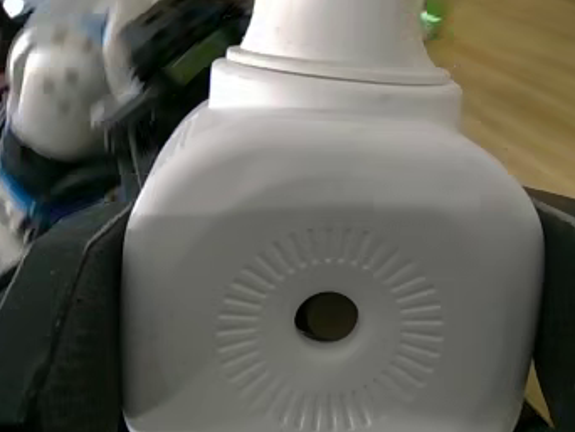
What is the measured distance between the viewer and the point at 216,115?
8.8cm

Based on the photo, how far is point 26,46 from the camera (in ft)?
0.975

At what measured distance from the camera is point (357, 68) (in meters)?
0.085

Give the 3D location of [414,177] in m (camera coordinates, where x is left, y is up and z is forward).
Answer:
(-0.015, 0.005, 0.081)

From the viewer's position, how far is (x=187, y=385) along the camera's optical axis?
3.48 inches

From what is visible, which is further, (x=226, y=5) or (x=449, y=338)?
(x=226, y=5)

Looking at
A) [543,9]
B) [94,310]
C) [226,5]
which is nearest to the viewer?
[94,310]

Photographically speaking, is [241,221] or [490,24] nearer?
[241,221]

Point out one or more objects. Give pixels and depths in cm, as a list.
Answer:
- heater [332, 310]: 8.9 cm

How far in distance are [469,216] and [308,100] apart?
0.082ft

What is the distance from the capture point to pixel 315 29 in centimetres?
8.5

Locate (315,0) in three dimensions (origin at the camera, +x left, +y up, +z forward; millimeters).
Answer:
(-4, 28, 84)

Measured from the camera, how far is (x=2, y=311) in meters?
0.068

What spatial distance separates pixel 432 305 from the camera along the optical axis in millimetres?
86

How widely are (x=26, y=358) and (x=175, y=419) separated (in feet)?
0.105

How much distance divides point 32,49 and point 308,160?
0.838ft

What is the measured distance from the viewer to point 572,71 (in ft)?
1.183
